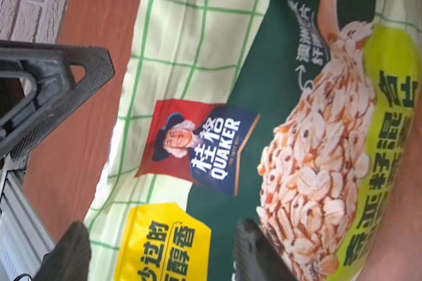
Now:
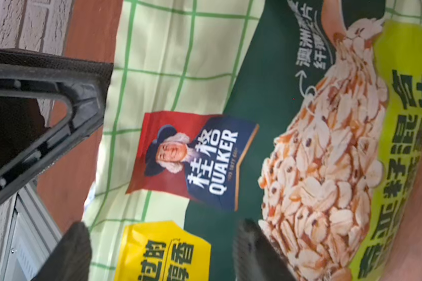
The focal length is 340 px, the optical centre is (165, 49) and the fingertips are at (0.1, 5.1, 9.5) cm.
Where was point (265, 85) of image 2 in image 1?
[266, 77]
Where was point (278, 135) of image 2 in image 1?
[277, 125]
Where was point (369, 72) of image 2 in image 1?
[359, 71]
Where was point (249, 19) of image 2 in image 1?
[254, 15]
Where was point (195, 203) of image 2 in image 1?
[197, 187]
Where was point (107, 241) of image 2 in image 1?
[112, 223]
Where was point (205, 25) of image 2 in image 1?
[215, 19]
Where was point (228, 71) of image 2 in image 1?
[233, 63]
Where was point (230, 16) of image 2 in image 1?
[238, 12]
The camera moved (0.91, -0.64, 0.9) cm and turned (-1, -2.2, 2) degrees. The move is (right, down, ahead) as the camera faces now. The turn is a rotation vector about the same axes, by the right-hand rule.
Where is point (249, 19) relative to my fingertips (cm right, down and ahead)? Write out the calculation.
Same point in image 1: (254, 15)
Lens distortion: small
With the camera's turn undone = (254, 15) rotated by (1, 2.2, -2) degrees = (267, 5)
Parallax in x = 267 - 249 = 18 px
Pixels from centre = 267 - 165 = 102 px
Depth = (focal length * move right - pixels from centre * move ahead) / parallax = (340 * 0.91 - 102 * 0.9) / 18 = (309.4 - 91.8) / 18 = 217.6 / 18 = 12.1 cm
Right of the camera = (x - centre x) * depth / focal length = (249 - 165) * 12.1 / 340 = 3.0 cm
Down from the camera = (y - centre y) * depth / focal length = (19 - 49) * 12.1 / 340 = -1.1 cm
From the fingertips = (right, down, depth) - fingertips = (3.0, -1.1, 12.1) - (0.1, 5.1, 9.5) = (2.9, -6.2, 2.6) cm
Is that point where the fingertips would close? no
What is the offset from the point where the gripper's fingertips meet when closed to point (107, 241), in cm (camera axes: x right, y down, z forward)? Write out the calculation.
Same point in image 1: (112, 223)
Lens distortion: small
With the camera's turn undone = (112, 223) rotated by (1, 2.2, -2) degrees = (132, 216)
Parallax in x = 132 - 107 = 25 px
Pixels from centre = 132 - 165 = -33 px
Depth = (focal length * move right - pixels from centre * move ahead) / parallax = (340 * 0.91 - (-33) * 0.9) / 25 = (309.4 - (-29.7)) / 25 = 339.1 / 25 = 13.6 cm
Right of the camera ~ -2.3 cm
Down from the camera ~ 7.2 cm
From the fingertips = (right, down, depth) - fingertips = (-2.3, 7.2, 13.6) - (0.1, 5.1, 9.5) = (-2.4, 2.1, 4.1) cm
Is that point where the fingertips would close? no
